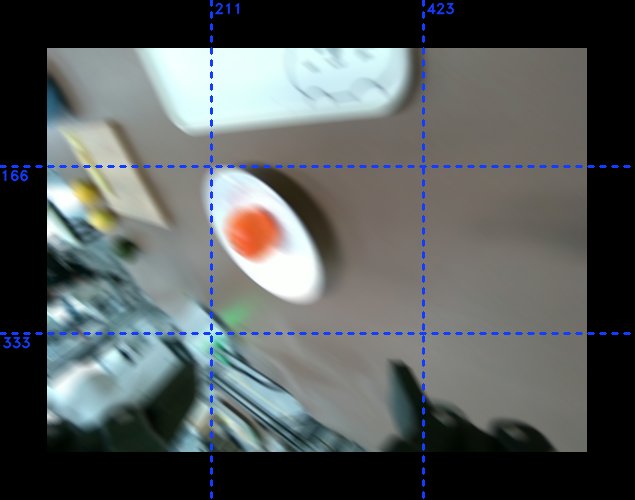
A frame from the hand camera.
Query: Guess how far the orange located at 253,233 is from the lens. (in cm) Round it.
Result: It's about 44 cm away.
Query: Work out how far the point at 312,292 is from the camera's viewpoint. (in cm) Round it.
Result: Somewhere near 45 cm.
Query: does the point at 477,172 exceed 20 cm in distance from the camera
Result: Yes.
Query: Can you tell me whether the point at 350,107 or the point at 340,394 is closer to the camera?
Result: The point at 350,107 is nearer.
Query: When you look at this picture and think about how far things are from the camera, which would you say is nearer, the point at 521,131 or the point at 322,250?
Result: Should be the point at 521,131.
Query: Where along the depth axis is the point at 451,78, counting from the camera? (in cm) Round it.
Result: Close to 23 cm.
